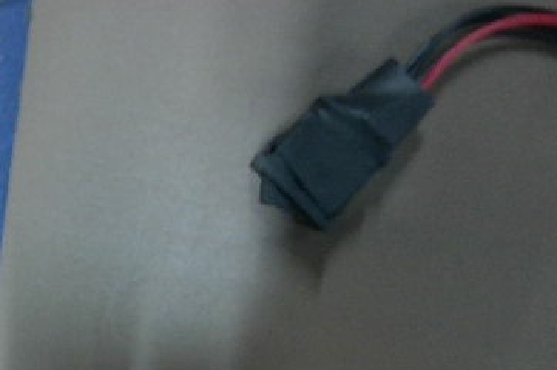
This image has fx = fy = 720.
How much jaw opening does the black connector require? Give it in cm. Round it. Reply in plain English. The physical width of the black connector comes out to 2 centimetres.
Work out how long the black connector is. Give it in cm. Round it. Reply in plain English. The longest measurement of the black connector is around 4 centimetres.
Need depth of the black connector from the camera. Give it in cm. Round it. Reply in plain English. The range from the camera to the black connector is 15 centimetres.
